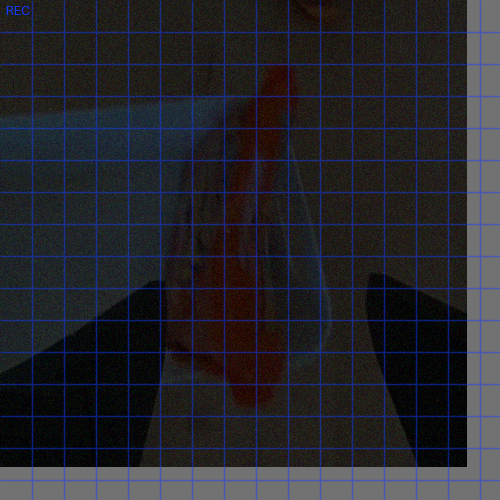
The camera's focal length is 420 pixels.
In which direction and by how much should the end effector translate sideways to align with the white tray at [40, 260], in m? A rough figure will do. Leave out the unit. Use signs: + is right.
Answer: -0.12
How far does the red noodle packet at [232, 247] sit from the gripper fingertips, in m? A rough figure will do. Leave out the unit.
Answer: 0.06
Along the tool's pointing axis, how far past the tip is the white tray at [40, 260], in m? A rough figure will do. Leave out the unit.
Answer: 0.14
